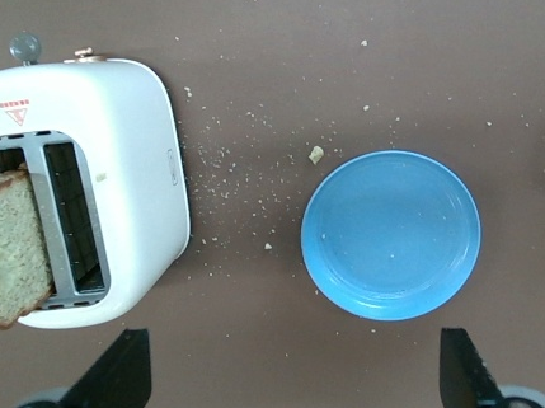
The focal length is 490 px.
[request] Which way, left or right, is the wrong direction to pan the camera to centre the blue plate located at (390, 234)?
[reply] Left.
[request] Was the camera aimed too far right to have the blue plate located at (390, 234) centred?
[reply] No.
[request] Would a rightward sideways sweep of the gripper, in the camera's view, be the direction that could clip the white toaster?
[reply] No.
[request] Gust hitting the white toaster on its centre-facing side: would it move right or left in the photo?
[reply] Left.
